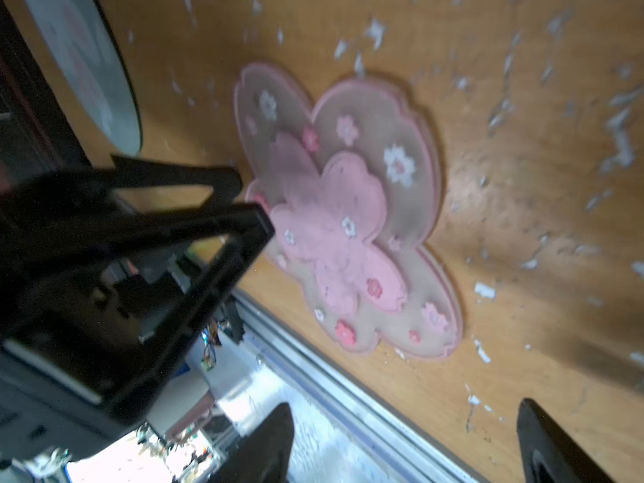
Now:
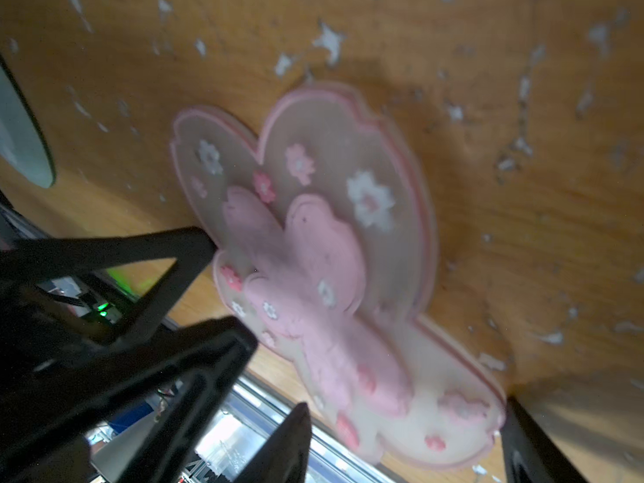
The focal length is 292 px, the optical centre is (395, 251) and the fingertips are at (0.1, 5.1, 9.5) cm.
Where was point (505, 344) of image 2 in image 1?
[495, 273]
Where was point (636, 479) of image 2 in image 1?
[597, 391]
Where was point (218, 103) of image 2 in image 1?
[283, 63]
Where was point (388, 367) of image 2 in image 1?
[393, 279]
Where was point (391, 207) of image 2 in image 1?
[413, 172]
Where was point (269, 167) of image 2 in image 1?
[319, 126]
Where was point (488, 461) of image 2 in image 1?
[481, 390]
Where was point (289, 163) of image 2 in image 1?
[338, 127]
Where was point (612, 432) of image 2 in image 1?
[577, 347]
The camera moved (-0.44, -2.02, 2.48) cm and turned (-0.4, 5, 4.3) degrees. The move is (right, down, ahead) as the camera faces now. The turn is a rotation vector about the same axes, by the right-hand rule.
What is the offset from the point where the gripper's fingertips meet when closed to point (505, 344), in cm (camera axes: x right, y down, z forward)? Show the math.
In image 1: (495, 273)
Lens distortion: small
Corrected for the turn = (495, 273) rotated by (0.4, -5, -4.3) degrees = (469, 264)
Parallax in y = 264 − 344 = -80 px
Pixels from centre = 264 − 251 = 13 px
Depth = (focal length × move down − pixels from centre × move ahead) ÷ parallax = (292 × (-2.02) − 13 × 2.48) ÷ (-80) = (-589.84 − 32.24) ÷ (-80) = -622.08 ÷ (-80) = 7.8 cm
Right of the camera ≈ 2.9 cm
Down from the camera ≈ 2.3 cm
Offset = (right, down, depth) − fingertips = (2.9, 2.3, 7.8) − (0.1, 5.1, 9.5) = (2.8, -2.8, -1.7) cm
Between the fingers? no
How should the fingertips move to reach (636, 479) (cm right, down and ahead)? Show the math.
In image 1: (597, 391)
Lens distortion: small
Corrected for the turn = (597, 391) rotated by (0.4, -5, -4.3) degrees = (570, 367)
Parallax in y = 367 − 479 = -112 px
Pixels from centre = 367 − 251 = 116 px
Depth = (focal length × move down − pixels from centre × move ahead) ÷ parallax = (292 × (-2.02) − 116 × 2.48) ÷ (-112) = (-589.84 − 287.68) ÷ (-112) = -877.52 ÷ (-112) = 7.8 cm
Right of the camera ≈ 6.5 cm
Down from the camera ≈ 5.7 cm
Offset = (right, down, depth) − fingertips = (6.5, 5.7, 7.8) − (0.1, 5.1, 9.5) = (6.4, 0.6, -1.7) cm
Between the fingers? no
